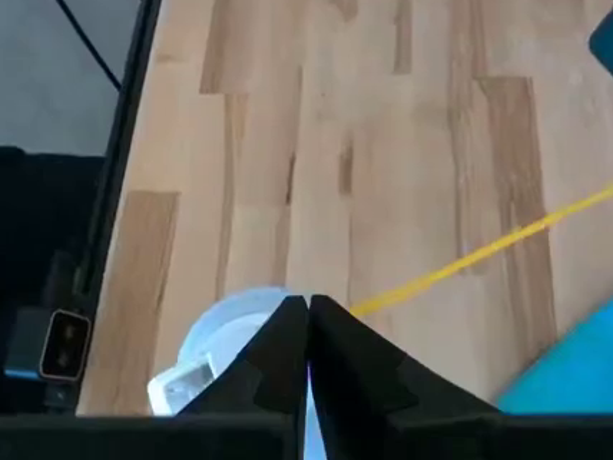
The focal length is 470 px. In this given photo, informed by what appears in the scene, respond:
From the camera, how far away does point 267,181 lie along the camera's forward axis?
36.5cm

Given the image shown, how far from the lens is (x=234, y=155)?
1.228ft

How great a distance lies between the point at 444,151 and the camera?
0.364 meters

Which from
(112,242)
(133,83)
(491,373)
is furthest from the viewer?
(133,83)

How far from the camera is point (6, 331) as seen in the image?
1.745 ft

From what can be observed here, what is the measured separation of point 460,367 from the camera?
1.030ft

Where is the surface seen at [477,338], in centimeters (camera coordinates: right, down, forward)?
(11.3, 7.3, 31.8)

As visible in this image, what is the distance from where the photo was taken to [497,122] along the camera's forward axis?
368mm

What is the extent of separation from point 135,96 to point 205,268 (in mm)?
174

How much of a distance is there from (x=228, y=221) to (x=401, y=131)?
152mm

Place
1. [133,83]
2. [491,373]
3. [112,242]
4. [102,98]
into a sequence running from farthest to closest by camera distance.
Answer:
[102,98], [133,83], [112,242], [491,373]

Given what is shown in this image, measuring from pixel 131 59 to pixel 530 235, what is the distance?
363 millimetres

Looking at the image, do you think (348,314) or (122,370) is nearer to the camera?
(348,314)

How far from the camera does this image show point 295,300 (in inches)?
3.98

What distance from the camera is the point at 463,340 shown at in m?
0.319

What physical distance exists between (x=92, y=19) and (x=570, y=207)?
1.466 m

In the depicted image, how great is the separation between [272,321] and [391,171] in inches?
11.37

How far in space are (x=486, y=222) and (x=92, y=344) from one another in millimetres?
300

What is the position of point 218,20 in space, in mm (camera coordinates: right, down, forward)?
(-81, -191, 423)

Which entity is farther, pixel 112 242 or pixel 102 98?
pixel 102 98

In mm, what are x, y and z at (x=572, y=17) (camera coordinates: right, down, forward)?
(212, -170, 392)

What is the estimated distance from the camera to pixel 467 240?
1.115ft

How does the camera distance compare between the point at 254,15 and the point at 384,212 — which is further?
the point at 254,15
